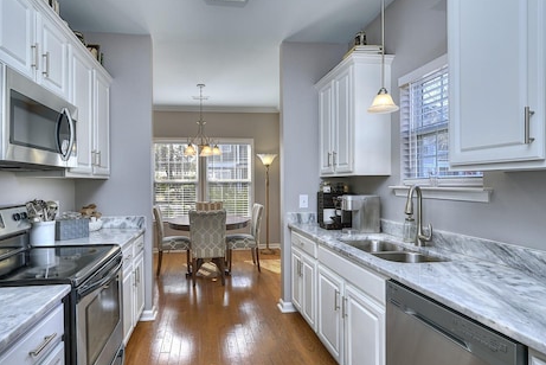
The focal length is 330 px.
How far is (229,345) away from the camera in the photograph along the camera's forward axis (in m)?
2.57

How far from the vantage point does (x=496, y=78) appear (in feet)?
4.62

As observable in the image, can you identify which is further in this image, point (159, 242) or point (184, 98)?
point (184, 98)

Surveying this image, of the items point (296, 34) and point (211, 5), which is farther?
point (296, 34)

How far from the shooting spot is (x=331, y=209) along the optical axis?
307cm

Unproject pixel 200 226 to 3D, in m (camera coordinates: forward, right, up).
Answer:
(4.00, -0.92, -0.56)

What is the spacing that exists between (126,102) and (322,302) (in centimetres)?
250

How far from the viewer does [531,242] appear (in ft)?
5.29

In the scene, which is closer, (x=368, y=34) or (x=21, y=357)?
(x=21, y=357)

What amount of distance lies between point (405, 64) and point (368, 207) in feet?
3.71

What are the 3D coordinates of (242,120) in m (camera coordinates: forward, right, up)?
(6.42, -0.63, 1.22)

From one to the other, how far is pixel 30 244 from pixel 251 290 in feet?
8.17

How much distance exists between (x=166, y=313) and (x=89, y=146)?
1801 mm

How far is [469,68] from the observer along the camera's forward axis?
5.08 ft

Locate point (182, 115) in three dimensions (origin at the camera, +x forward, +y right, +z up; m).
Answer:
(6.18, -1.76, 1.28)

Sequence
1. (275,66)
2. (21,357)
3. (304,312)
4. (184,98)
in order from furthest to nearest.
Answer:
1. (184,98)
2. (275,66)
3. (304,312)
4. (21,357)

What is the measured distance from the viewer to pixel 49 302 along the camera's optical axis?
108 cm

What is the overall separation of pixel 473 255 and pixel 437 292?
0.78 m

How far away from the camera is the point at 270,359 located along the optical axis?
2396 millimetres

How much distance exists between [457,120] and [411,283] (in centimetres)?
79

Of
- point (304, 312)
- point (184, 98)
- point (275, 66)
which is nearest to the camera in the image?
point (304, 312)

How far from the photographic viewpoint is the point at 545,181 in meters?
1.56

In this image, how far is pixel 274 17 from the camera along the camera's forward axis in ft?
9.40
